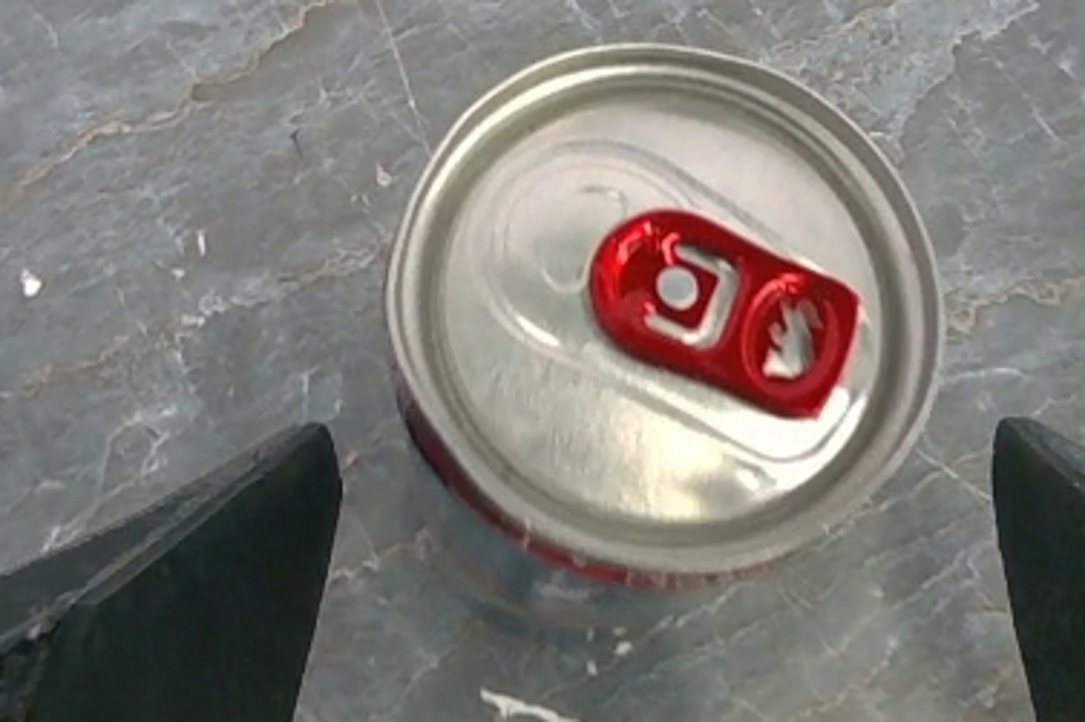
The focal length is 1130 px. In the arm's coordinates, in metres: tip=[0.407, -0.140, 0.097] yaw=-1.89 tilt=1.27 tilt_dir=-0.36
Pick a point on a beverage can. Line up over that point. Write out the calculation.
Beverage can: at (663, 306)
Going straight down, the gripper lands at: (661, 447)
Offset right in the image ~ -0.007 m
Offset up in the image ~ -0.001 m
Image right, in the arm's axes = (cos(yaw), sin(yaw)) = (cos(-1.89), sin(-1.89)) = (-0.314, -0.949)
Image up, in the arm's axes = (-sin(yaw), cos(yaw)) = (0.949, -0.314)
Move = offset right * image right + offset up * image up = -0.007 * (-0.314, -0.949) + (-0.001) * (0.949, -0.314) = (0.001, 0.007) m
New position = tip + move = (0.407, -0.140) + (0.001, 0.007) = (0.408, -0.133) m
Length of the move = sqrt(0.001**2 + 0.007**2) = 0.007 m
Lined up already (within 0.02 m)? 0.007 < 0.02, so yes
